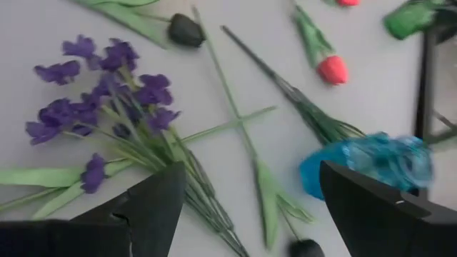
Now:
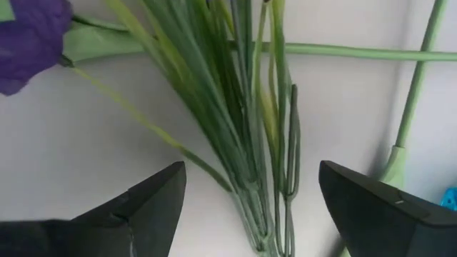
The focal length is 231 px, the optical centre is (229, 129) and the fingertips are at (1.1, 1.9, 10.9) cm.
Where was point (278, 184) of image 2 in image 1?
[207, 193]
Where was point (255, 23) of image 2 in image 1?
[167, 137]
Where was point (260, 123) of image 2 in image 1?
[186, 170]
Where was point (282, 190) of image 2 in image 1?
[210, 195]
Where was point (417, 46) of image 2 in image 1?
[234, 117]
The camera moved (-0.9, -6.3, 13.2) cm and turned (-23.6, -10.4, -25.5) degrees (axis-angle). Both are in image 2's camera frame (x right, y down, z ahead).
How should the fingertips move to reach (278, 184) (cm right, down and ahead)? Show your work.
Match in image 1: (207, 193)
Lens distortion: small
Without the rotation = (207, 193) rotated by (23.6, 10.4, 25.5) degrees = (244, 93)
Parallax in y = 93 − 184 = -91 px
Pixels from centre = 93 − 129 = -36 px
Depth = (focal length × move down − pixels from centre × move ahead) ÷ parallax = (231 × (-6.3) − (-36) × 13.2) ÷ (-91) = (-1455.3 − (-475.2)) ÷ (-91) = -980.1 ÷ (-91) = 10.8 cm
Right of the camera = (x − centre x) × depth ÷ focal length = (278 − 229) × 10.8 ÷ 231 = 2.3 cm
Down from the camera = (y − centre y) × depth ÷ focal length = (184 − 129) × 10.8 ÷ 231 = 2.6 cm
Offset = (right, down, depth) − fingertips = (2.3, 2.6, 10.8) − (1.1, 1.9, 10.9) = (1.2, 0.7, -0.1) cm
Between the fingers? yes
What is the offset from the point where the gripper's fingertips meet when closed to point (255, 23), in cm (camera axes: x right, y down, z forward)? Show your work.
Match in image 1: (167, 137)
Lens distortion: small, but there's too little parallax to triangulate reliably
Depth by eye ≈ 8.9 cm
Right of the camera = (x − centre x) × depth ÷ focal length = (255 − 229) × 8.9 ÷ 231 = 1.0 cm
Down from the camera = (y − centre y) × depth ÷ focal length = (23 − 129) × 8.9 ÷ 231 = -4.1 cm
Offset = (right, down, depth) − fingertips = (1.0, -4.1, 8.9) − (1.1, 1.9, 10.9) = (-0.1, -6.0, -2.0) cm
Between the fingers? no
